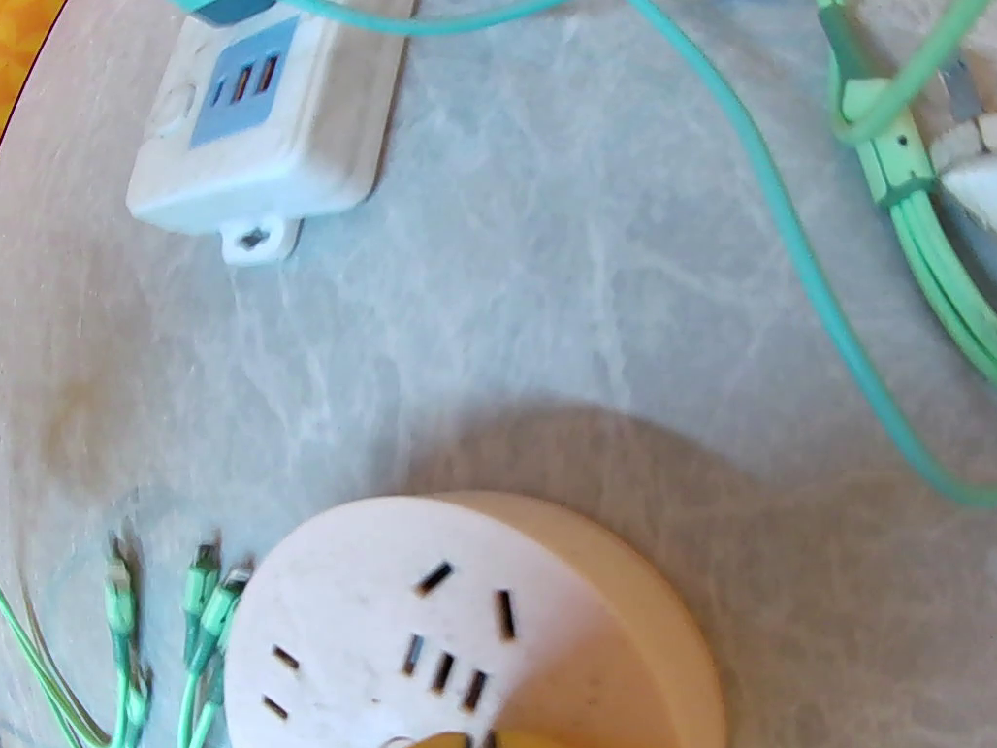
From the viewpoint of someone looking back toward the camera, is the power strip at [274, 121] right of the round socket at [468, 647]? Yes
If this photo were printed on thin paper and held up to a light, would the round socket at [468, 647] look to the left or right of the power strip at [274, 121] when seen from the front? Right
